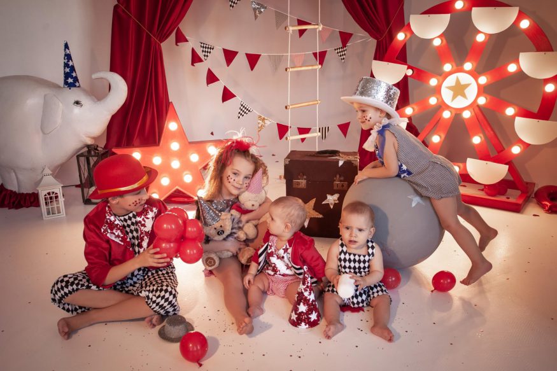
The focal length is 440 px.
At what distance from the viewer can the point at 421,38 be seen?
4.30m

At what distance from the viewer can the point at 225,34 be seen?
15.6 feet

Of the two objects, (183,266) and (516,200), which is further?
(516,200)

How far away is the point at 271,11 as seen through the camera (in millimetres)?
4773

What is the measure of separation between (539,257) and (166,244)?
223 cm

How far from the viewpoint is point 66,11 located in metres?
3.91

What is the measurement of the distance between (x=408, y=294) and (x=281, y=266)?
2.26 feet

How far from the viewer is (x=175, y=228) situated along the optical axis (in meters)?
1.84

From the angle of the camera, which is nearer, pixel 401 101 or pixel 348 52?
pixel 401 101

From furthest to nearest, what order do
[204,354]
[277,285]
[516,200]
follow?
1. [516,200]
2. [277,285]
3. [204,354]

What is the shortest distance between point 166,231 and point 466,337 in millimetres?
1384

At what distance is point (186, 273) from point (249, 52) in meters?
3.07

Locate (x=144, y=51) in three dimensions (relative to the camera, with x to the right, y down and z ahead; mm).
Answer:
(-1223, -1223, 4008)

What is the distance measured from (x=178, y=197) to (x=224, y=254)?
145cm

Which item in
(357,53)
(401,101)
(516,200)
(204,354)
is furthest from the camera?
(357,53)

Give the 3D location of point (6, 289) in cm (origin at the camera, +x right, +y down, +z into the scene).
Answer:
(-146, 56, 235)

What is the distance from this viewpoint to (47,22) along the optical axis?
3.87 meters

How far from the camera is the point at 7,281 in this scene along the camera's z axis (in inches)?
96.0

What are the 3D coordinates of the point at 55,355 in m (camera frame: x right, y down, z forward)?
(-0.93, 0.71, 1.83)

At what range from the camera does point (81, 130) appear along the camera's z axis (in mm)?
3535

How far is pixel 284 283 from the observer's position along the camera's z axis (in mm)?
2273

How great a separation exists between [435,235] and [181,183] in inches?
75.1

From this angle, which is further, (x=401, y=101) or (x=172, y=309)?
(x=401, y=101)
